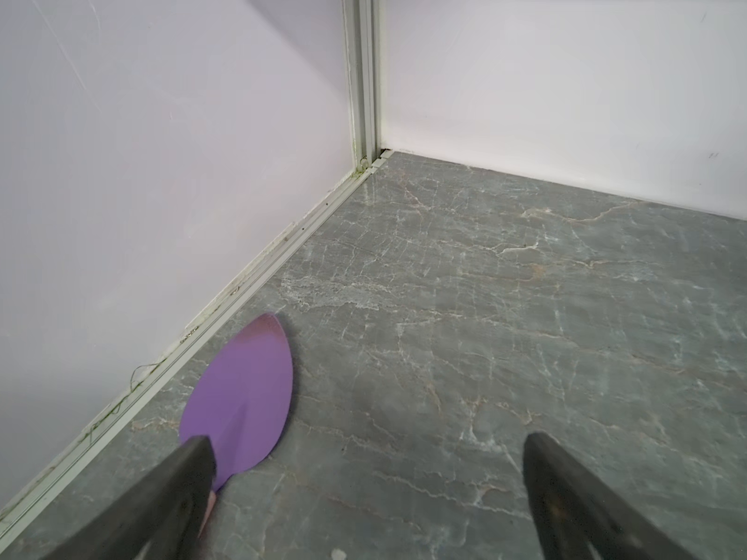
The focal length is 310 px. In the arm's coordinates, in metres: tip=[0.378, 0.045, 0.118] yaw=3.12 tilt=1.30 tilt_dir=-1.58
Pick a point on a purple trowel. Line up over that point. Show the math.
Purple trowel: pixel (242, 397)
Spot straight below the gripper: (368, 539)
Offset right in the picture ≈ -0.085 m
Offset up in the picture ≈ 0.072 m
Picture right, in the arm's axes = (cos(yaw), sin(yaw)) = (cos(3.12), sin(3.12)) = (-1.000, 0.022)
Picture up, in the arm's axes = (-sin(yaw), cos(yaw)) = (-0.022, -1.000)
Move = offset right × picture right + offset up × picture up = -0.085 × (-1.000, 0.022) + 0.072 × (-0.022, -1.000) = (0.083, -0.074) m
Goal = tip + move = (0.378, 0.045) + (0.083, -0.074) = (0.461, -0.029) m
Distance to move = √(0.083² + (-0.074)²) = 0.111 m
Lined up already (within 0.02 m)? 0.111 ≥ 0.02, so no
